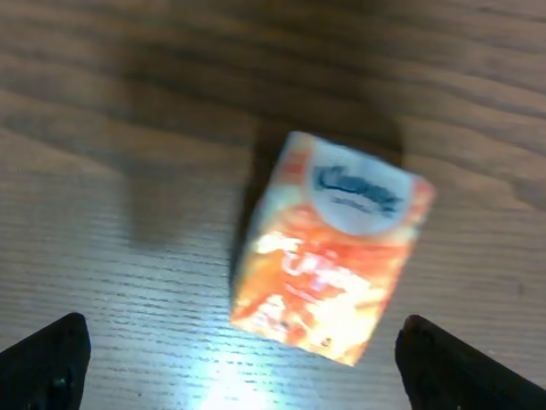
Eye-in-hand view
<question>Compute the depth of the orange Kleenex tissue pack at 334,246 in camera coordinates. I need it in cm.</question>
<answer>12.5 cm.</answer>
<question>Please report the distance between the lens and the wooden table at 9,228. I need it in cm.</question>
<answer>14.1 cm.</answer>
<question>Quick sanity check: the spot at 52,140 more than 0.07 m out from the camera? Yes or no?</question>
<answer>Yes.</answer>
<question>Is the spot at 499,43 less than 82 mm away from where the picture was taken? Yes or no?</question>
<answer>No.</answer>
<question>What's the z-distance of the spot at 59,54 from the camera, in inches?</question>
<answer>5.3 in.</answer>
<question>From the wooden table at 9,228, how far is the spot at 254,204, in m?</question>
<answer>0.101 m.</answer>
